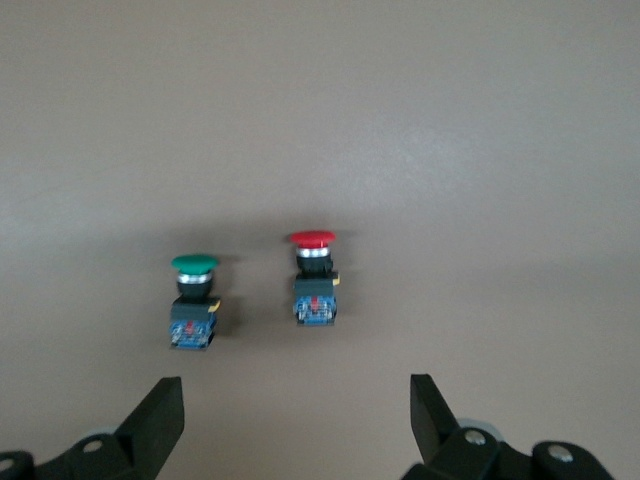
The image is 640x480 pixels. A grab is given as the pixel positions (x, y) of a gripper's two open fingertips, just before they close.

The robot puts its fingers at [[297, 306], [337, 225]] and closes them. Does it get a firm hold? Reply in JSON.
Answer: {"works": false, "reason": "finger_hits_object"}

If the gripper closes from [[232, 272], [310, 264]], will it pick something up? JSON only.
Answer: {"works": false, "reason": "finger_hits_object"}

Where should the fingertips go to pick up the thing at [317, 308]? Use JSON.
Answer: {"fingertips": [[284, 276], [350, 273]]}

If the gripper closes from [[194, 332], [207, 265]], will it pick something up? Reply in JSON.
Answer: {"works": false, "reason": "too_narrow"}

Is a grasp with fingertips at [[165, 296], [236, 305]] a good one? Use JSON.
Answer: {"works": true}

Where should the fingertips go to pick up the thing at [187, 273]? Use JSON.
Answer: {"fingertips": [[169, 297], [232, 301]]}

